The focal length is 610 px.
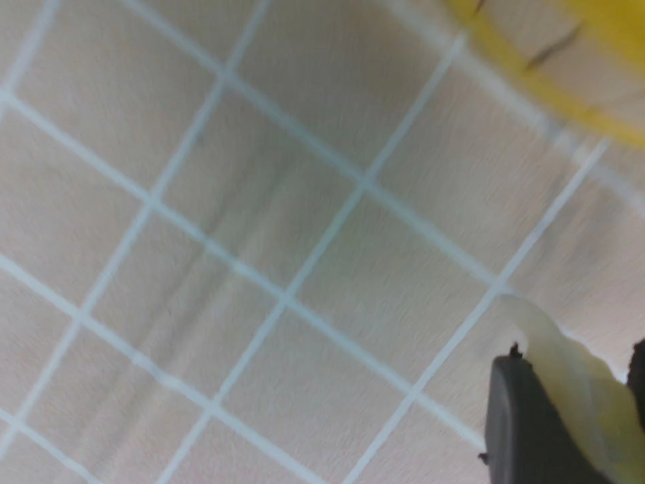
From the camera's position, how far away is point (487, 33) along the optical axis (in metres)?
0.161

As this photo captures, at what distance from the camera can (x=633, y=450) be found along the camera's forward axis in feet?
0.330

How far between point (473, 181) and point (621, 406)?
0.079 metres

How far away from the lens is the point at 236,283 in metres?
0.179

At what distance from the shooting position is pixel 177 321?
183 mm

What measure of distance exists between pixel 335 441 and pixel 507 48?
12.3 centimetres

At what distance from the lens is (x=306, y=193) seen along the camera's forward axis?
173 millimetres

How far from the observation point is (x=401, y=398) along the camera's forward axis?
182 millimetres

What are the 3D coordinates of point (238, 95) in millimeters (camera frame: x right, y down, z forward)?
(-23, -40, 169)

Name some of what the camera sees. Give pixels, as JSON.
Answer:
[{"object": "pale green dumpling", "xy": [581, 396]}]

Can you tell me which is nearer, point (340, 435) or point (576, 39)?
point (576, 39)

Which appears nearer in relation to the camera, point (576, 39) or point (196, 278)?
point (576, 39)

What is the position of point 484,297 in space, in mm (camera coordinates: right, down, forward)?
(47, 16, 174)

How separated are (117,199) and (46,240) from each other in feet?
0.082

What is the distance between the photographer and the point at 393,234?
173mm

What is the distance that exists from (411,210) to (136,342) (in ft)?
0.298

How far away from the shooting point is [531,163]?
16.6 cm
